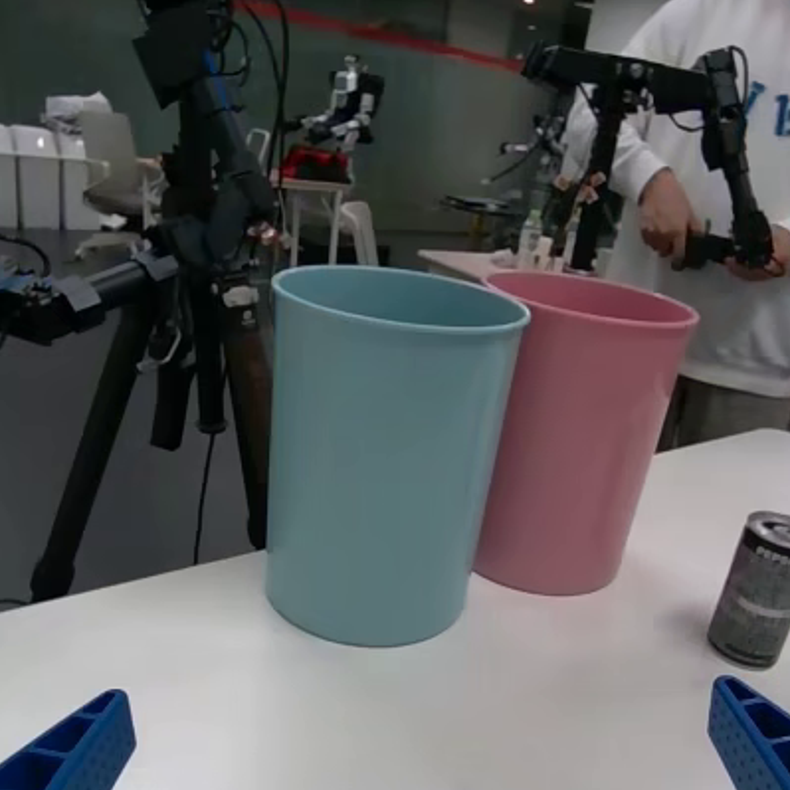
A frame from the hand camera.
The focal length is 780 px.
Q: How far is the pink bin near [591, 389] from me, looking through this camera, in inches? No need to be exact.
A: Estimated at 20 in.
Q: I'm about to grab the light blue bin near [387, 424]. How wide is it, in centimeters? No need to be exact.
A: About 13 cm.
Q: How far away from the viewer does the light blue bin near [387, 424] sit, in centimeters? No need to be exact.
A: 41 cm or so.
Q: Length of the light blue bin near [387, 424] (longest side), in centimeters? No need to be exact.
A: I make the light blue bin near [387, 424] about 25 cm.
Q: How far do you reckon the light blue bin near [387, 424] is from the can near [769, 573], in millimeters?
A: They're about 274 mm apart.
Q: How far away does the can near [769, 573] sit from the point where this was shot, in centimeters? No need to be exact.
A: Maybe 50 cm.
